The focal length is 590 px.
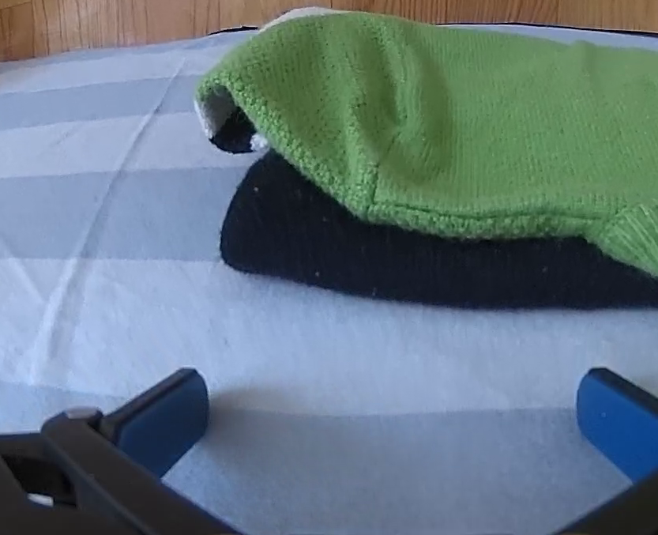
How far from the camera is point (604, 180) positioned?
162 millimetres

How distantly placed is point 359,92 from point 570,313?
103mm

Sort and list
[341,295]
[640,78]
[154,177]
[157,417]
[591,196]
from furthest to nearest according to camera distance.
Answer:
[154,177] > [640,78] > [341,295] > [591,196] > [157,417]

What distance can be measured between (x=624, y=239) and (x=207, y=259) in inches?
5.17

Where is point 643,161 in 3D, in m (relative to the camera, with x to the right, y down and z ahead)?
(0.101, -0.034, 0.167)

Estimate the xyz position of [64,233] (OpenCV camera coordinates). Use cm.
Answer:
(-10.5, -1.2, 21.4)

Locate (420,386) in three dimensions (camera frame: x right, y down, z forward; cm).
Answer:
(2.3, 3.1, 14.7)

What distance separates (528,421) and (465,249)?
5.2cm

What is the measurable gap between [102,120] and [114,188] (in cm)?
8.0

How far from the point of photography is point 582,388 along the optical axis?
0.13 m

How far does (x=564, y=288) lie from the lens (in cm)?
15.6

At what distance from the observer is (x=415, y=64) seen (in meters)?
0.22

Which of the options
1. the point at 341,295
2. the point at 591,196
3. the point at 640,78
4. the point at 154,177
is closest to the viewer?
the point at 591,196

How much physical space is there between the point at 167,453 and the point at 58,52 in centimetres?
44.0

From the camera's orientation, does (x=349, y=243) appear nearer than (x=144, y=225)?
Yes

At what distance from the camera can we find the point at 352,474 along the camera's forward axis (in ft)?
0.43

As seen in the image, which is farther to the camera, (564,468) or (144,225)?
(144,225)

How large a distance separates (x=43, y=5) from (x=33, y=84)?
0.376 ft

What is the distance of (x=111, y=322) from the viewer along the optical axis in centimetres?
17.4

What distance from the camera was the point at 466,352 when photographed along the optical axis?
0.506 feet

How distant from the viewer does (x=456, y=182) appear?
0.17m

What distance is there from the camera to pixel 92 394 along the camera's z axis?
153mm

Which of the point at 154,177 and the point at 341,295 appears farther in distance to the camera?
the point at 154,177
